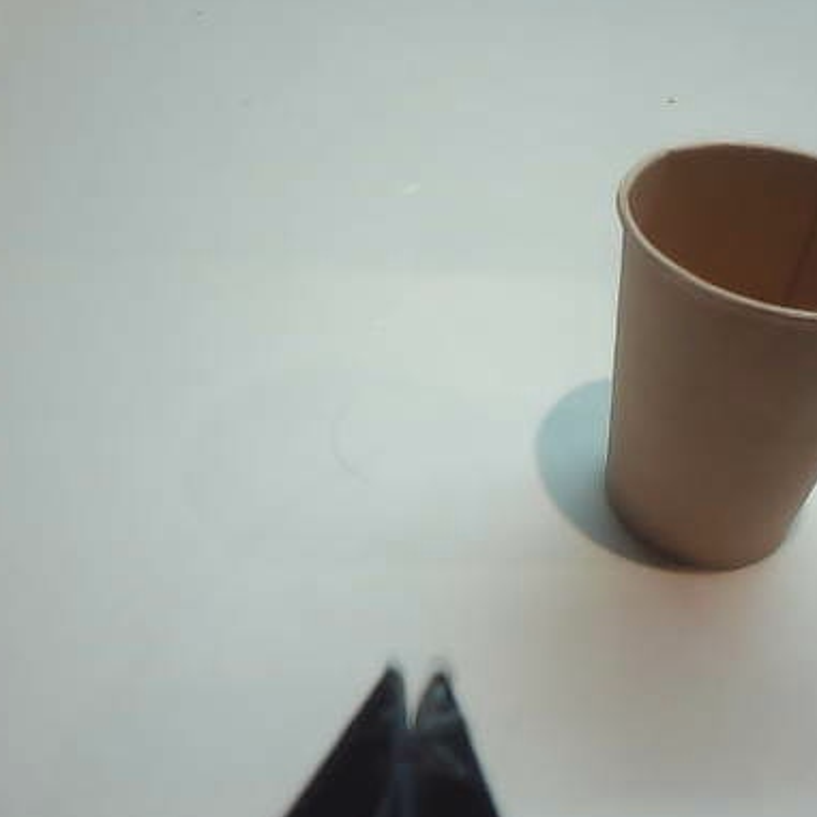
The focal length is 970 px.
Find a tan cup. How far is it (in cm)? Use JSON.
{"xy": [781, 273], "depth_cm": 26.2}
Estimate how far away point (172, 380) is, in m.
0.301
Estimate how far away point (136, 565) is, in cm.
24.7
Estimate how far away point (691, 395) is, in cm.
22.3
